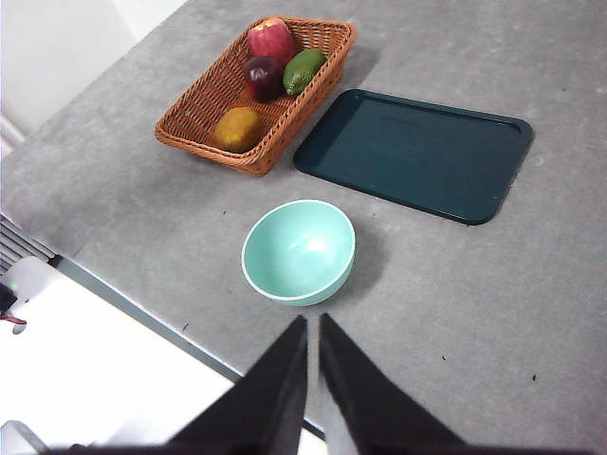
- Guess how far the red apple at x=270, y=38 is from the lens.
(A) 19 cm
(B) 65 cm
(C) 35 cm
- B
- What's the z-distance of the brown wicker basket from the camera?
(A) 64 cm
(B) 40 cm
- A
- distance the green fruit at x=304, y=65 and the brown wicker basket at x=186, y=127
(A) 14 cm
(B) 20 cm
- B
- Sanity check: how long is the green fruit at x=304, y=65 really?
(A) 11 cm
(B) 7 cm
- B
